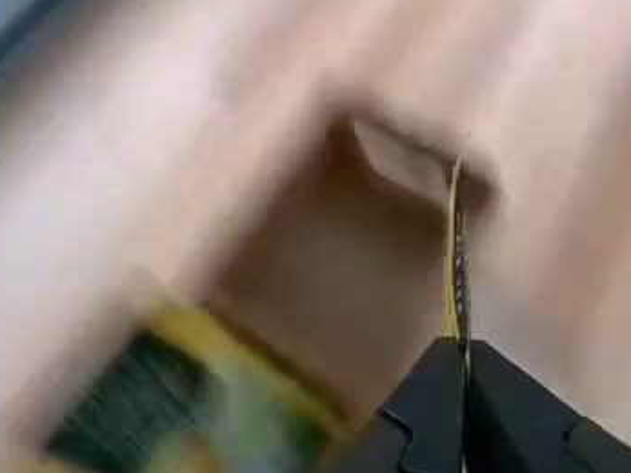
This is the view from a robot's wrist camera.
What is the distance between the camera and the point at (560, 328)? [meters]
about 0.235 m
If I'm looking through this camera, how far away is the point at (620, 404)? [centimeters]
about 22.1 cm
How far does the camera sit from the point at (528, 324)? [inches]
about 9.3 in
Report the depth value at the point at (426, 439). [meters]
about 0.065 m
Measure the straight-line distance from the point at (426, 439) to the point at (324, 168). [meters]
about 0.184 m
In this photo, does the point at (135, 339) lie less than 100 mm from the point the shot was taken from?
no
